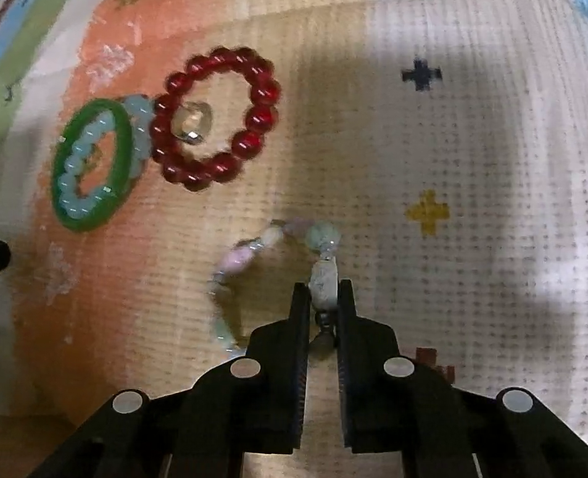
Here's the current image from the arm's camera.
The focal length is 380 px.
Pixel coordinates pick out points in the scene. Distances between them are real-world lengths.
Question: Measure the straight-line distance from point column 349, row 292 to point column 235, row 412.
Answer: About 5.8 cm

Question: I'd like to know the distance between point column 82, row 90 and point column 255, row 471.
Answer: About 24.1 cm

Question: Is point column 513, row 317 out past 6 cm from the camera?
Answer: Yes

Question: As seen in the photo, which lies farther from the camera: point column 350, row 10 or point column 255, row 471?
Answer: Point column 350, row 10

